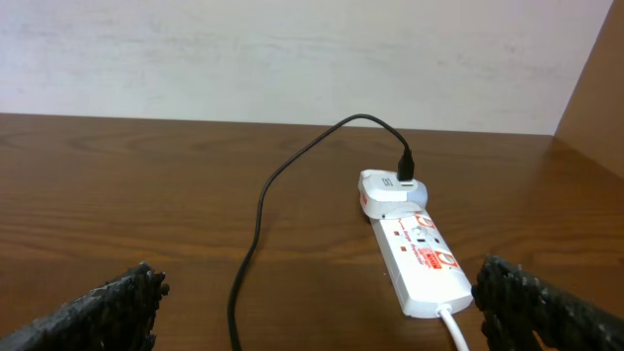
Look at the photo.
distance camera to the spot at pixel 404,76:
0.580 m.
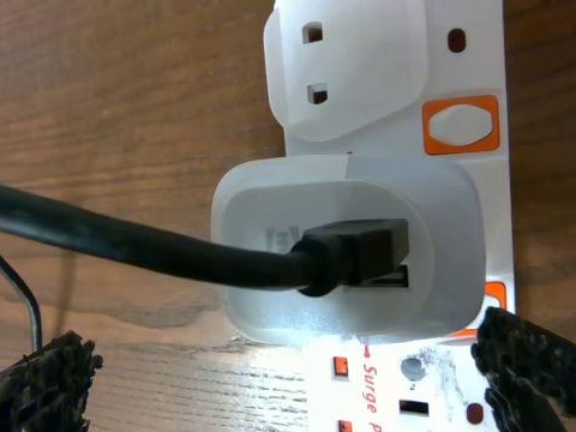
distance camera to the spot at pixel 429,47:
0.110 m.
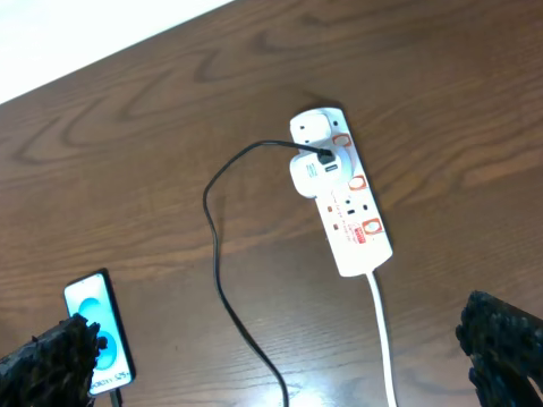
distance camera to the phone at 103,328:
0.509 m.
